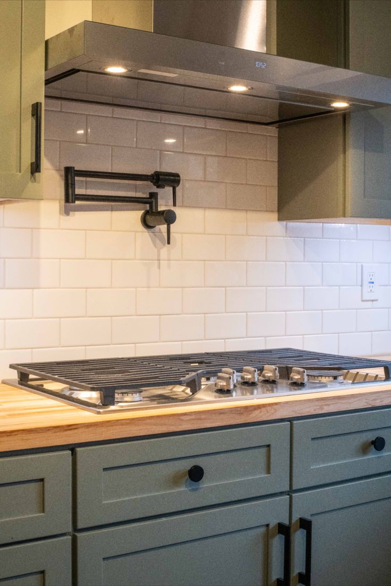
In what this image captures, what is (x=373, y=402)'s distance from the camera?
6.72 feet

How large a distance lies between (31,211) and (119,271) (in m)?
0.35

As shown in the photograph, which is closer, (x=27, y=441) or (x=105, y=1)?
(x=27, y=441)

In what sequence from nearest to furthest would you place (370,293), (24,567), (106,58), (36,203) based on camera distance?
(24,567)
(106,58)
(36,203)
(370,293)

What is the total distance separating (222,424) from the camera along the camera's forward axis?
177 centimetres

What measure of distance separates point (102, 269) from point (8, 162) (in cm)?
61

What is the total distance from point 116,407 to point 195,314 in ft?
3.08

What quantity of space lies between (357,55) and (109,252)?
1051 millimetres

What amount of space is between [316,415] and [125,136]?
43.9 inches

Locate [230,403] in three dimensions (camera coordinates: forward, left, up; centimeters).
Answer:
(181, -9, -27)

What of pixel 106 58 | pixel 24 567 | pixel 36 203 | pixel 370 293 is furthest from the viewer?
pixel 370 293

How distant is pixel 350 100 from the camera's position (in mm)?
2307

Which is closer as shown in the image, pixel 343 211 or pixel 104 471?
pixel 104 471

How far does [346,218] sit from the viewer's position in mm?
2604

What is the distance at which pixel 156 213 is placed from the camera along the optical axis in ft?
7.91

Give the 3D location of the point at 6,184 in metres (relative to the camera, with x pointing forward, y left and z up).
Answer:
(1.85, 0.48, 0.27)

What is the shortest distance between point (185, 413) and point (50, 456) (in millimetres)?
333

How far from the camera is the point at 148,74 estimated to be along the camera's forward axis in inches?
79.7

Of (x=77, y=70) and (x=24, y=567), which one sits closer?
(x=24, y=567)

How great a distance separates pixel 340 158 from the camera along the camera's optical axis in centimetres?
252

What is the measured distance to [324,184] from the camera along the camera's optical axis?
2.57m

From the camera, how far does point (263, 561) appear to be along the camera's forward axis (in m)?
1.86

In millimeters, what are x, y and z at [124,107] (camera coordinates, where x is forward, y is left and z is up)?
(2416, 235, 612)
